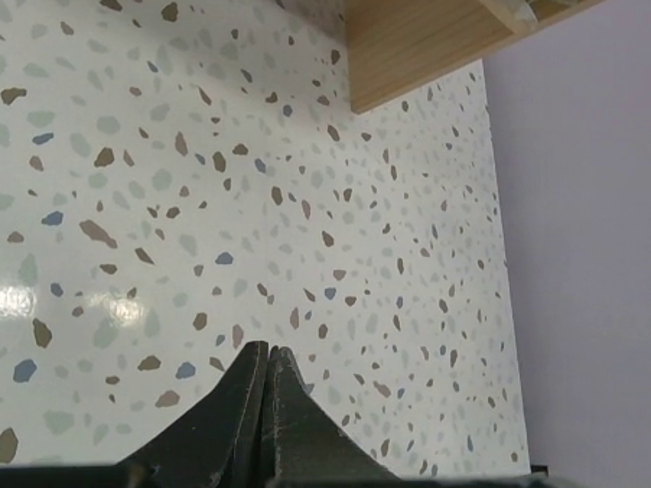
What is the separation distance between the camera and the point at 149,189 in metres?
0.44

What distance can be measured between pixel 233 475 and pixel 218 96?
1.588 ft

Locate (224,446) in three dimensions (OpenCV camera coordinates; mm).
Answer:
(-15, 30, 81)

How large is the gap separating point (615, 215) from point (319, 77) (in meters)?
0.49

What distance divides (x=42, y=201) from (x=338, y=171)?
0.33 m

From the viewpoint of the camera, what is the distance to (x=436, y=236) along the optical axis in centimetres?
75.5

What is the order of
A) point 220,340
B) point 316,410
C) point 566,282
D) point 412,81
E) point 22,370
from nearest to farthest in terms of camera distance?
point 316,410
point 22,370
point 220,340
point 412,81
point 566,282

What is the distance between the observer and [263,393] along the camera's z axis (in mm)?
107

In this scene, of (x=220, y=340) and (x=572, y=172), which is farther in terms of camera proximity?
(x=572, y=172)

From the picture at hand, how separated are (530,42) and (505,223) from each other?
0.31 meters

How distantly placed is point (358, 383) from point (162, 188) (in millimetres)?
281

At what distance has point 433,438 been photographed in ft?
2.15

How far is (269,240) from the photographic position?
527 millimetres

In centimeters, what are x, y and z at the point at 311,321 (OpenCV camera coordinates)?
(-1.4, 7.5, 54.4)

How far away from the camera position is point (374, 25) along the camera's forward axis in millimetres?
669

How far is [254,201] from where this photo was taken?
52.3 cm

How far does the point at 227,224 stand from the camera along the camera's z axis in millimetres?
492

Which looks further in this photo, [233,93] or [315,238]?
[315,238]

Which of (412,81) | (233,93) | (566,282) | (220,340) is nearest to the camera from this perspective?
(220,340)

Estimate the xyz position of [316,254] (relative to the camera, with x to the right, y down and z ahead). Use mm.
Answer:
(-9, 11, 572)

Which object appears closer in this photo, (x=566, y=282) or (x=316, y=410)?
(x=316, y=410)

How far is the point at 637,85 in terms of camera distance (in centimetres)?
84.1

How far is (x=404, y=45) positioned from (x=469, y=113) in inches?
12.40
